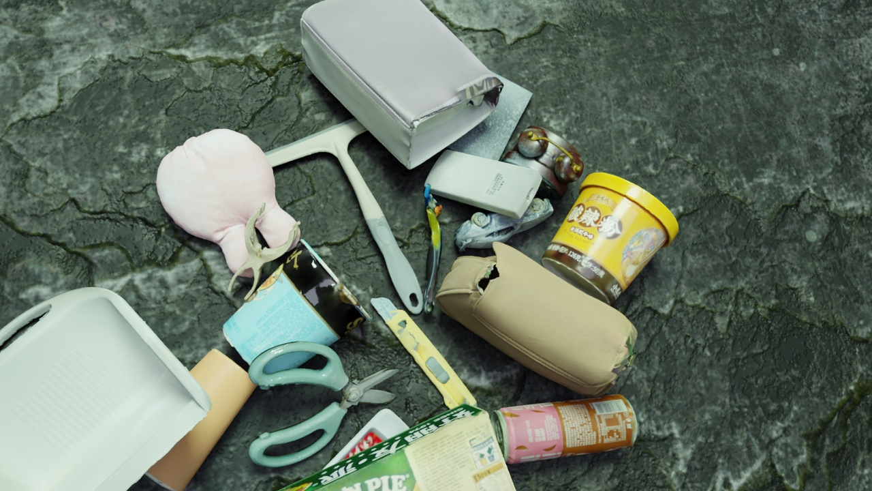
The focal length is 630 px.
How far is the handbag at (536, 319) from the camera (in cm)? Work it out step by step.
Edges: (452, 265), (625, 369)
Real size across the view ~ 21.0 cm
Size in the image = sqrt((625 - 452)**2 + (369 - 265)**2) = 202 px
Depth = focal length * real size / size in the image = 630 * 21.0 / 202 = 65.5 cm
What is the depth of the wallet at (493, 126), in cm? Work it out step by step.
Edges: (512, 82), (471, 155)
Real size across the view ~ 10.3 cm
Size in the image = sqrt((512 - 471)**2 + (155 - 82)**2) = 84 px
Depth = focal length * real size / size in the image = 630 * 10.3 / 84 = 77.2 cm
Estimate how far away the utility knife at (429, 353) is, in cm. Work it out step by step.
Edges: (383, 297), (462, 404)
Real size across the view ~ 14.7 cm
Size in the image = sqrt((462 - 383)**2 + (404 - 297)**2) = 133 px
Depth = focal length * real size / size in the image = 630 * 14.7 / 133 = 69.6 cm
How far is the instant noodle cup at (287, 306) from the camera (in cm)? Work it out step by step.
Edges: (243, 360), (337, 277)
Real size across the view ~ 12.8 cm
Size in the image = sqrt((337 - 243)**2 + (360 - 277)**2) = 125 px
Depth = focal length * real size / size in the image = 630 * 12.8 / 125 = 64.5 cm
